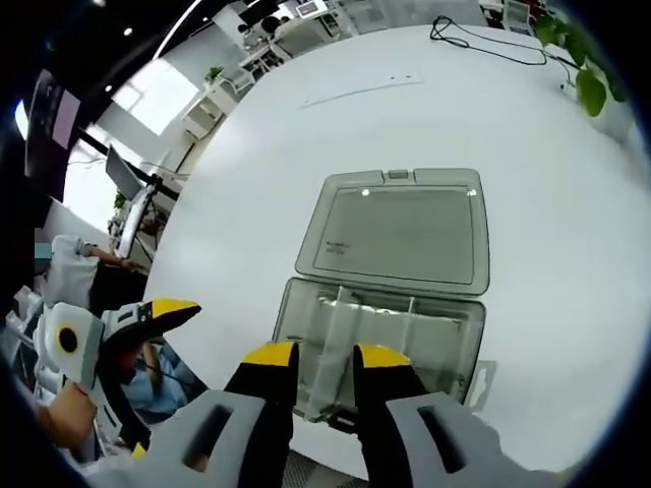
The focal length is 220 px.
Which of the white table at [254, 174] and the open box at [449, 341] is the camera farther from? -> The white table.
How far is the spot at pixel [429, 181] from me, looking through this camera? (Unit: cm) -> Around 17.8 cm.
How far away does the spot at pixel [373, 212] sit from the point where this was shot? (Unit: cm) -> Around 19.7 cm.
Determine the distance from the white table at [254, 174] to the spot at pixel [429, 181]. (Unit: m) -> Around 0.315 m.
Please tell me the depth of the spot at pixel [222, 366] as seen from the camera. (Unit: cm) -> Around 24.5 cm.
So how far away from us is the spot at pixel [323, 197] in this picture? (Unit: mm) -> Around 225 mm.
